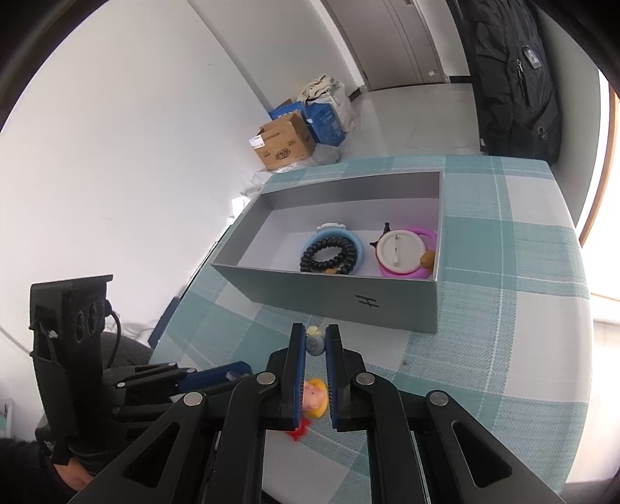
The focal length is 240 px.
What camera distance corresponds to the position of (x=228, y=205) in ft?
3.718

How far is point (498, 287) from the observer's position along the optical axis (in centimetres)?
13.7

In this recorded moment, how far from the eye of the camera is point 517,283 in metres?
0.129

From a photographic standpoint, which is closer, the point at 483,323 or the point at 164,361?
the point at 483,323

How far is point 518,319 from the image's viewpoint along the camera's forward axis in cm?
11.6

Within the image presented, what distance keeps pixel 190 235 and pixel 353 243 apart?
3.326 ft

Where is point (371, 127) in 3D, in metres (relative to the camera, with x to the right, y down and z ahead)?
(0.370, -0.930, 1.344)

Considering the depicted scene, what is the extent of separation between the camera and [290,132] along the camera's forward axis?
101.4cm

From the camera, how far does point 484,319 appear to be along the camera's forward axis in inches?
5.15

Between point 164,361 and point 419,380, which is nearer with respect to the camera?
point 419,380

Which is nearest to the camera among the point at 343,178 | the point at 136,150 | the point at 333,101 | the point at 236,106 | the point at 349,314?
the point at 349,314

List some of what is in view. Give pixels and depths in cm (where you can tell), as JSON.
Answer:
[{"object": "black bead bracelet", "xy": [329, 256]}, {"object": "white badge", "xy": [399, 252], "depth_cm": 17.9}, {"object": "grey box", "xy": [329, 301], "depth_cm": 15.9}]

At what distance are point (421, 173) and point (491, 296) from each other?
0.103 metres

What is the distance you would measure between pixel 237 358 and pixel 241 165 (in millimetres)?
1170

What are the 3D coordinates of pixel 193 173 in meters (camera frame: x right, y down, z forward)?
(-0.565, -0.445, 0.944)

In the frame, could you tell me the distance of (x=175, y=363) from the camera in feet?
0.556

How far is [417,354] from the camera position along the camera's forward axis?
0.464ft

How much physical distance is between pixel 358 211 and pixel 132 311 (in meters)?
1.064
